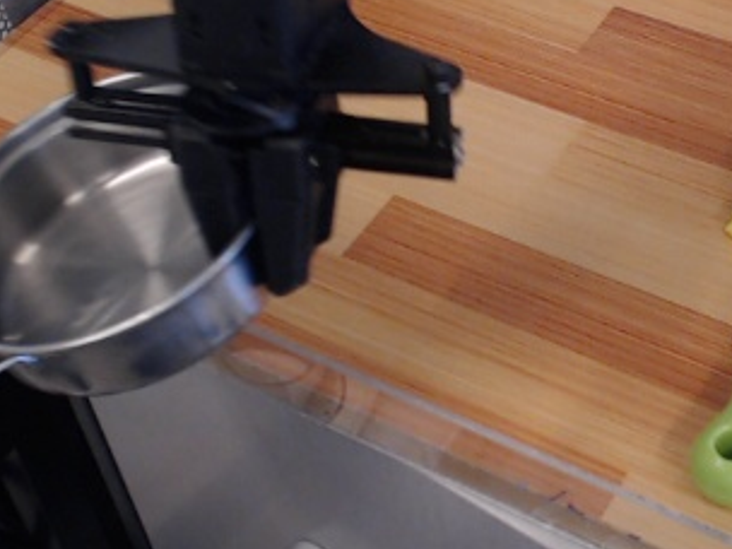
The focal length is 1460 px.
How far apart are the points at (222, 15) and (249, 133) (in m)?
0.038
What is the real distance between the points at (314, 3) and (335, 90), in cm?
2.3
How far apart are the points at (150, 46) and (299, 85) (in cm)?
4.1
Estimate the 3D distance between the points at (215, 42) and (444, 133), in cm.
5.9
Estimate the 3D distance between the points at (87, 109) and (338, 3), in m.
0.069
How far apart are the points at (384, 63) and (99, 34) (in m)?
0.072
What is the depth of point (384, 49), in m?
0.361
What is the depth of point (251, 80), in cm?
34.8
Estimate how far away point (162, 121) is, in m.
0.369
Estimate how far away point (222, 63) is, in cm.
34.8
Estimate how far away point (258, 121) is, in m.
0.366
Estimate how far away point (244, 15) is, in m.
0.338
